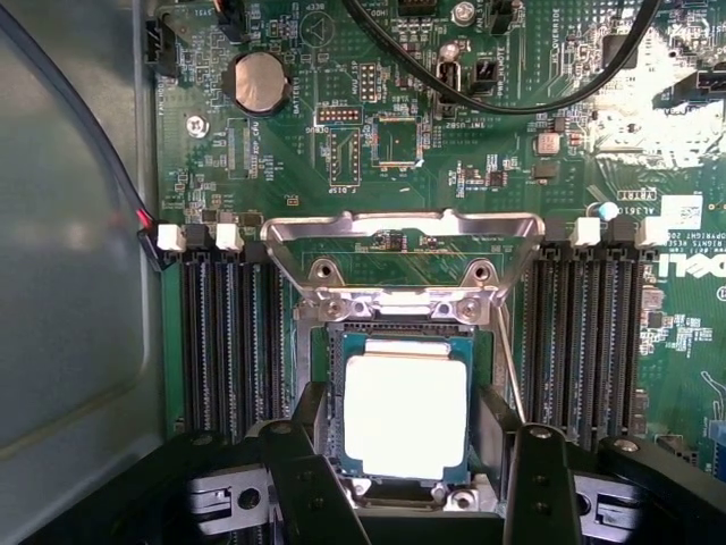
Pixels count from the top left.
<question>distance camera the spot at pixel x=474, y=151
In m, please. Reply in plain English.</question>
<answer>Along the camera's viewing axis, the spot at pixel x=474, y=151 is 0.157 metres out.</answer>
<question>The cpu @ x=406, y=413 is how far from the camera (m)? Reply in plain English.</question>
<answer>The distance between the lens and the cpu @ x=406, y=413 is 0.157 metres.</answer>
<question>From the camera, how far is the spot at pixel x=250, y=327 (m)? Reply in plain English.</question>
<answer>The camera sees the spot at pixel x=250, y=327 at a depth of 0.167 metres.</answer>
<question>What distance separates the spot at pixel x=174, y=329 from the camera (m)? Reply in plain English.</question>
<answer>The distance from the camera to the spot at pixel x=174, y=329 is 0.170 metres.</answer>
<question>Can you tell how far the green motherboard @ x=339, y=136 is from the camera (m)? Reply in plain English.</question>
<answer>The green motherboard @ x=339, y=136 sits 0.161 metres from the camera.</answer>
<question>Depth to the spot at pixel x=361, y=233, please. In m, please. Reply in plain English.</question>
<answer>The distance between the camera and the spot at pixel x=361, y=233 comes out to 0.157 metres.</answer>
